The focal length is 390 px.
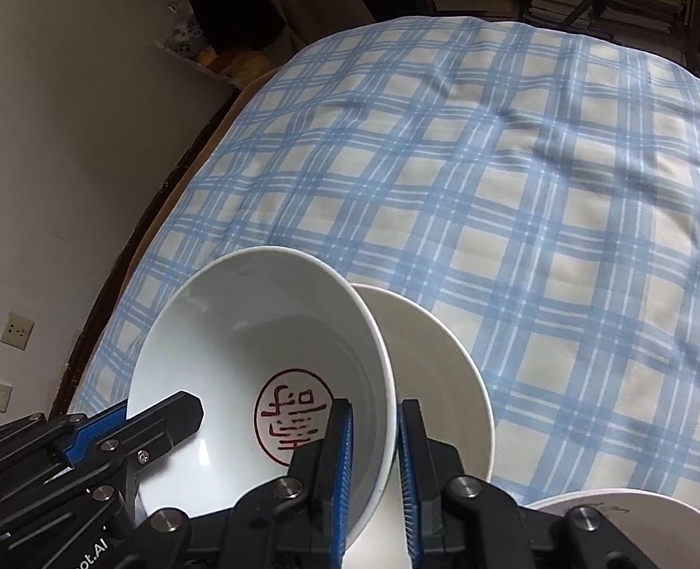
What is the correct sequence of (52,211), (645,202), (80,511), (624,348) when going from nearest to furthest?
(80,511) < (624,348) < (645,202) < (52,211)

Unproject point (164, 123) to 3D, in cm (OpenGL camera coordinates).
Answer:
(-54.3, 47.3, -99.4)

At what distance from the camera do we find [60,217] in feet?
2.72

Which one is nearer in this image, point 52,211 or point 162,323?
point 162,323

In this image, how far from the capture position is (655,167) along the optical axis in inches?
7.70

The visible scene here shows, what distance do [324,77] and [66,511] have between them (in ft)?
1.43

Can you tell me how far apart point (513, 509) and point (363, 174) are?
25.2 centimetres

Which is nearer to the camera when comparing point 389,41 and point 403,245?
point 403,245

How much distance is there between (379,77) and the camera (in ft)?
1.10

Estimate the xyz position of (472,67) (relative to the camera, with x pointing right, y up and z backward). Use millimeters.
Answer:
(106, 197, -305)

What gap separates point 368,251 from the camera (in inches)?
9.82

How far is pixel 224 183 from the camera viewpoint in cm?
36.9

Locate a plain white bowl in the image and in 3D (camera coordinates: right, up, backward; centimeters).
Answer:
(438, 366), at (3.6, -3.3, -15.5)

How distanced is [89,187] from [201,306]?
1.00m

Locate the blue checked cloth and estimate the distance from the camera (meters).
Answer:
(502, 174), 0.243 meters

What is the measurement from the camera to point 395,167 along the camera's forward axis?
27.7 cm

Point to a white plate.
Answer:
(680, 537)

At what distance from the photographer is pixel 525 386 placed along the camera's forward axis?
186 mm

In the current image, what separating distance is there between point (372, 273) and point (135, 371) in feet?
0.48

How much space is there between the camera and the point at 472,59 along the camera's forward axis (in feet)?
1.01
